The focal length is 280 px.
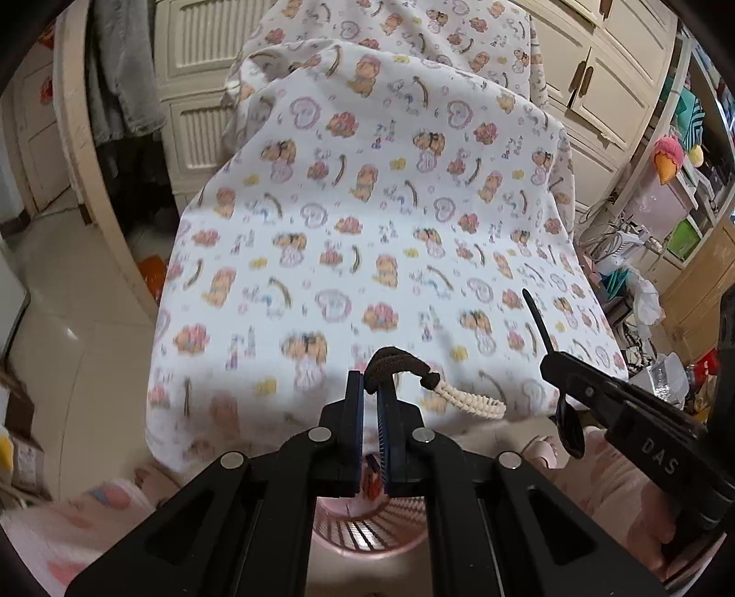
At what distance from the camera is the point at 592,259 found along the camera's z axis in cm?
78.7

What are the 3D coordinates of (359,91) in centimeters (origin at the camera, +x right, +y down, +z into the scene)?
(-0.6, -21.7, 22.4)

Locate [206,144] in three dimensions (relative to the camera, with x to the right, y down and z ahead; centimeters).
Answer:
(-34.6, -34.9, 46.5)

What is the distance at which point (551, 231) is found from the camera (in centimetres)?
38.2

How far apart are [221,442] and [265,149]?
26.9cm

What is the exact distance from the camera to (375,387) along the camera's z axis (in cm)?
11.4

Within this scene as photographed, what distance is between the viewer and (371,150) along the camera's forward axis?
283 mm

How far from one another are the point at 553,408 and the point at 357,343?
22.2 centimetres

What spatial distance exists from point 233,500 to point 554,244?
0.516 meters

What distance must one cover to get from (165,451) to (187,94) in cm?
60.3

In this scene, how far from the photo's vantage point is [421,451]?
7.2cm

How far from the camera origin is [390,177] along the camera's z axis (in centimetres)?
31.0

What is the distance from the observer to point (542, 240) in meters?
0.394

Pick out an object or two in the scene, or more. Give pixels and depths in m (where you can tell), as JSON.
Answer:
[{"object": "spoon", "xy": [540, 323]}, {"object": "pink plastic lattice basket", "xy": [367, 535], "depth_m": 0.357}]

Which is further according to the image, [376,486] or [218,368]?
[376,486]

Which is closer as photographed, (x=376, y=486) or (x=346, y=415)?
(x=346, y=415)

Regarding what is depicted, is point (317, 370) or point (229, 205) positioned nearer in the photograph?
point (317, 370)

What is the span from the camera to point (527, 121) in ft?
0.819
